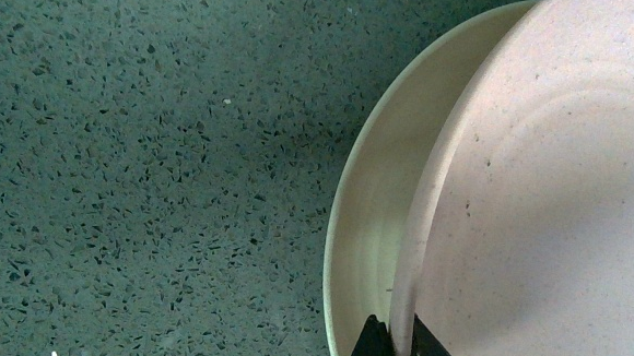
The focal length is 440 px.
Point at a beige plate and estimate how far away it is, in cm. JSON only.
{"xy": [365, 221], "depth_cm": 16.4}
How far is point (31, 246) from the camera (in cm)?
14.2
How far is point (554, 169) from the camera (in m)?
0.141
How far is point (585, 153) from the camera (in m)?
0.146
